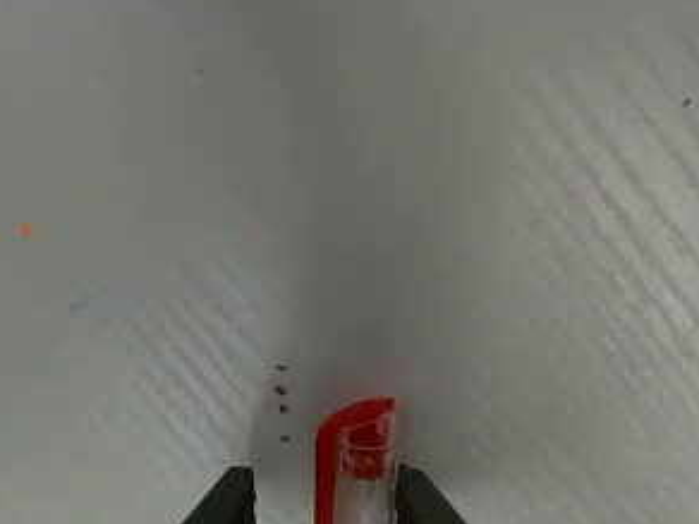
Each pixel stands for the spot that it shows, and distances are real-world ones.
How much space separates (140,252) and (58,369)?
0.025 meters

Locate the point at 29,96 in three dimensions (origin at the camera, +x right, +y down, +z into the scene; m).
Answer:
(-0.048, -0.025, 0.142)

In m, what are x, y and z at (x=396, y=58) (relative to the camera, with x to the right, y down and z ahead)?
(0.007, -0.029, 0.137)

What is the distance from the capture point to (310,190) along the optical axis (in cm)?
14.2

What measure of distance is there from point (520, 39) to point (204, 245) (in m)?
0.055

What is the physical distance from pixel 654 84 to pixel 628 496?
0.212 feet

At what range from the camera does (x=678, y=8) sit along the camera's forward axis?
133mm

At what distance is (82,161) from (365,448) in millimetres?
63

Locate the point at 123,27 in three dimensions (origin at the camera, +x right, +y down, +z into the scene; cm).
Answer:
(-3.3, -3.4, 13.9)

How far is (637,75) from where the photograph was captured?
0.135 m

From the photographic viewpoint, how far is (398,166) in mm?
141

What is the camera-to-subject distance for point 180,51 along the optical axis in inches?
5.48

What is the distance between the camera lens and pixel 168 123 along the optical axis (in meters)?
0.142

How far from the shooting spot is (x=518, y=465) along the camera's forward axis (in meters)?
0.150

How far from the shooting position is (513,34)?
13.5 cm

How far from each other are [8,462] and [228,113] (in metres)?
0.071

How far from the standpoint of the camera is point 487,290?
0.144 m

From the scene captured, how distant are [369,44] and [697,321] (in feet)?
0.210
